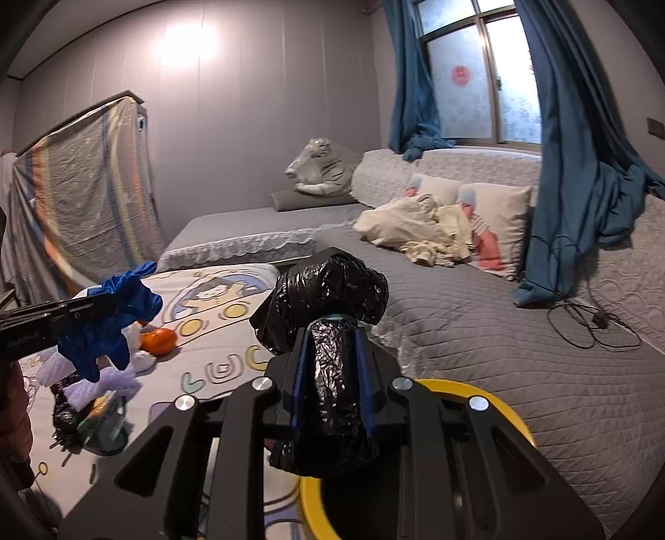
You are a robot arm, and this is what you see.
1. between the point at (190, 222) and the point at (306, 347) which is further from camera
I'd go with the point at (190, 222).
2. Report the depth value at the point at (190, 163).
6.1 feet, roughly.
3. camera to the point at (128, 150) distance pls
I'd say 4.0 feet.
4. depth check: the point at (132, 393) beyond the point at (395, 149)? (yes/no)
no
